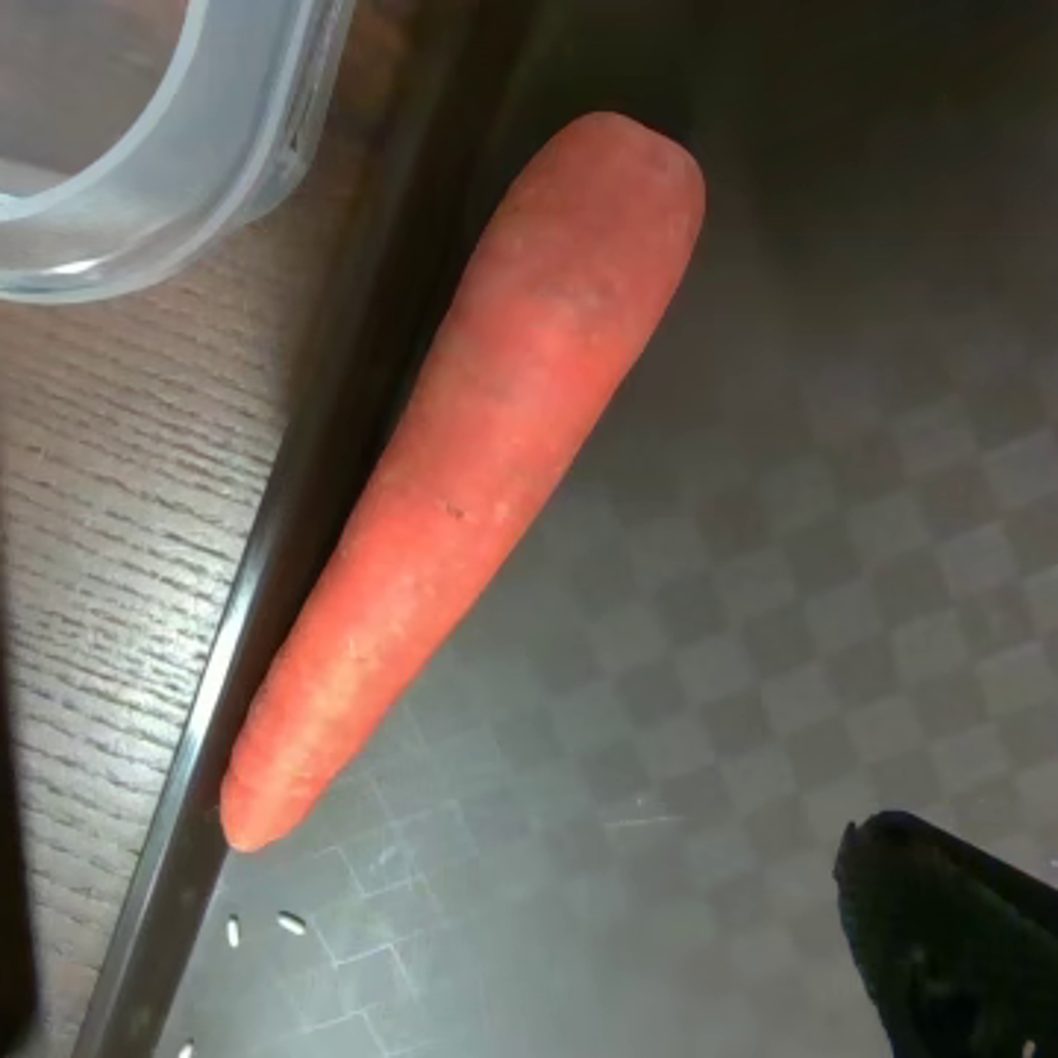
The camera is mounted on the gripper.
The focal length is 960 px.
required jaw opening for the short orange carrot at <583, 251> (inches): 1.0
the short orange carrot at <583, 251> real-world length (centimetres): 13.4
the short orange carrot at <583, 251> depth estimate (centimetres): 13.5
